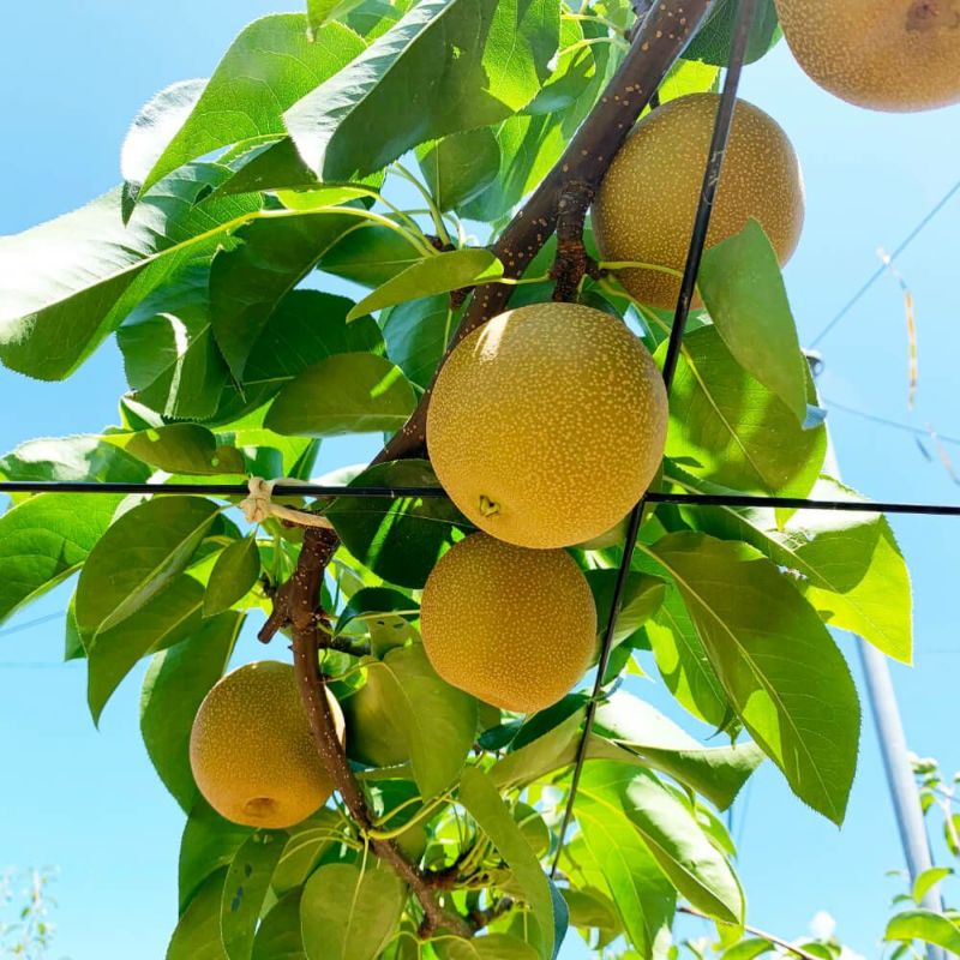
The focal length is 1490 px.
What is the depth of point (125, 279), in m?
0.610
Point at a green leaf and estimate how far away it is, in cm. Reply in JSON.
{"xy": [772, 663], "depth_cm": 62.5}
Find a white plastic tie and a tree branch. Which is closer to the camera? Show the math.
White plastic tie: at (271, 509), depth: about 61.9 cm
Tree branch: at (327, 725), depth: about 71.1 cm
Comparison: 61.9 < 71.1
Closer to the camera: white plastic tie
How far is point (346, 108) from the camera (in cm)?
51.9
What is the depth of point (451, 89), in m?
0.552
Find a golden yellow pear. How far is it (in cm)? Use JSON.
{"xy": [547, 424], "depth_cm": 51.5}
